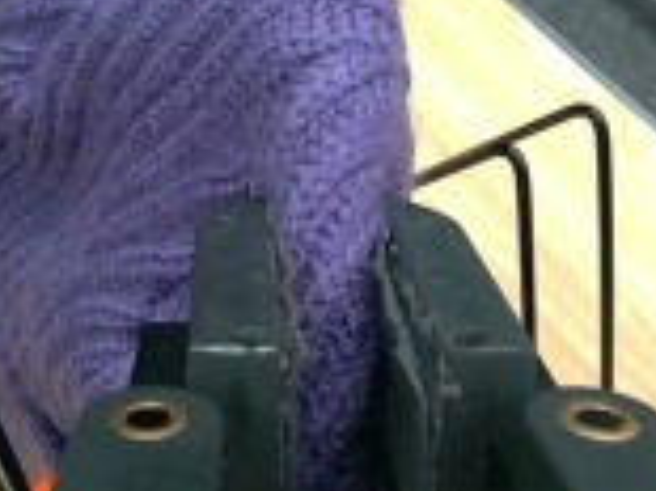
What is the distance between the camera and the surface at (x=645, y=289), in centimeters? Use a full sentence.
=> The surface at (x=645, y=289) sits 41.8 cm from the camera.
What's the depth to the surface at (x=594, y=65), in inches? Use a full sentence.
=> From the lens, the surface at (x=594, y=65) is about 53.8 in away.
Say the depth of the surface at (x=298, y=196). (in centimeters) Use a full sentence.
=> The z-distance from the camera to the surface at (x=298, y=196) is 10.0 cm.
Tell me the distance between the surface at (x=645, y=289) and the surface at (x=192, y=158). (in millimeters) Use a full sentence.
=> From the surface at (x=645, y=289) to the surface at (x=192, y=158) it is 332 mm.
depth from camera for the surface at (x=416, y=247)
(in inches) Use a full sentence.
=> In this image, the depth of the surface at (x=416, y=247) is roughly 3.7 in.
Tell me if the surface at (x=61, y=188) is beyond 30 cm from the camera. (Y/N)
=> N
